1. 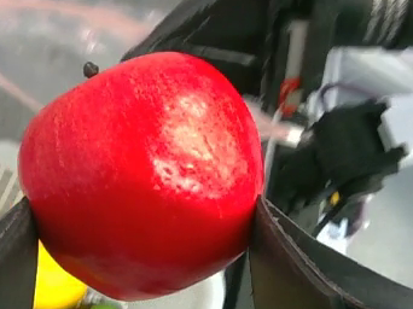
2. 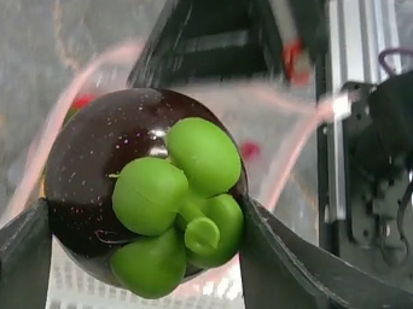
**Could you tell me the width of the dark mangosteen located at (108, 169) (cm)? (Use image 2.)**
5.9 cm

